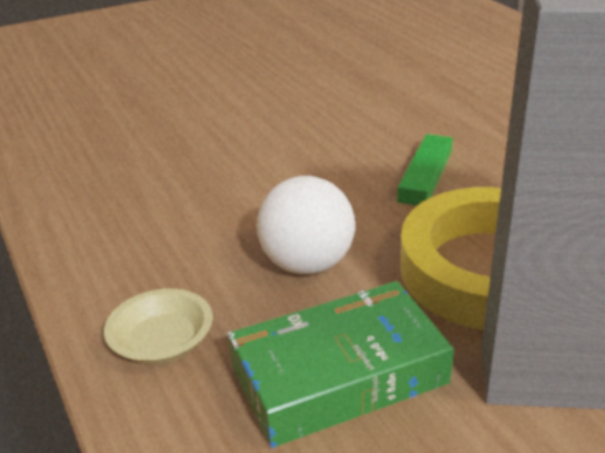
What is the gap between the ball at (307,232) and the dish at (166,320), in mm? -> 45
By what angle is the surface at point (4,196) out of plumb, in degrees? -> 90
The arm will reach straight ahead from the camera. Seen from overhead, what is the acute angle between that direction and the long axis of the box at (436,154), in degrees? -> 23
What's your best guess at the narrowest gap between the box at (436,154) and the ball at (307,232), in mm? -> 61
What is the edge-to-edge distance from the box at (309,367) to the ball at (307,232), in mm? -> 36
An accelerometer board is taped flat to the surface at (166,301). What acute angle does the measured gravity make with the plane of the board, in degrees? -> 37
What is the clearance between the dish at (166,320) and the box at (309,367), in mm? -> 18
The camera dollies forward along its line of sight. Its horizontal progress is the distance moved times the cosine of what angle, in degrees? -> 34
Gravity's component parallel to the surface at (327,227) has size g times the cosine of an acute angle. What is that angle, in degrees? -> 27
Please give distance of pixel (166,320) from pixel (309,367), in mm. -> 103
